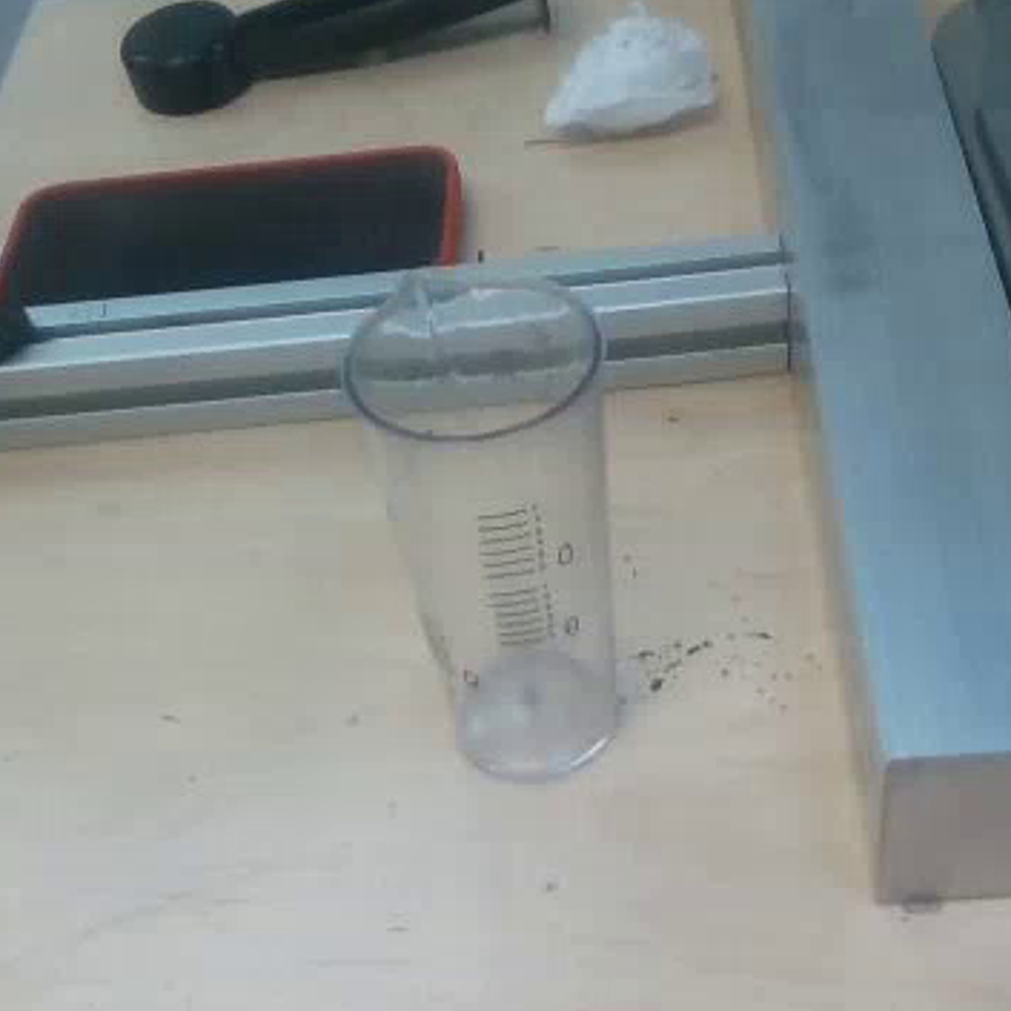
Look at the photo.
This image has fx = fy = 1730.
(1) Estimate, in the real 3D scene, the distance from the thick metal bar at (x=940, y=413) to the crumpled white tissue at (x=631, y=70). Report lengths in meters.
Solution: 0.229 m.
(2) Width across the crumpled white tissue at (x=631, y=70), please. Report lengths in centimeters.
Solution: 5.2 cm.
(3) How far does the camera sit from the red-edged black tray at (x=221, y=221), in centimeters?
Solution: 55.4 cm.
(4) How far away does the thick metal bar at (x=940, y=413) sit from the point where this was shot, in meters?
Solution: 0.408 m.
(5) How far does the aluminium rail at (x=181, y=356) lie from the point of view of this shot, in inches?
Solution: 19.4 in.
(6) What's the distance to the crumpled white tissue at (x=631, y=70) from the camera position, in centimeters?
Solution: 58.0 cm.
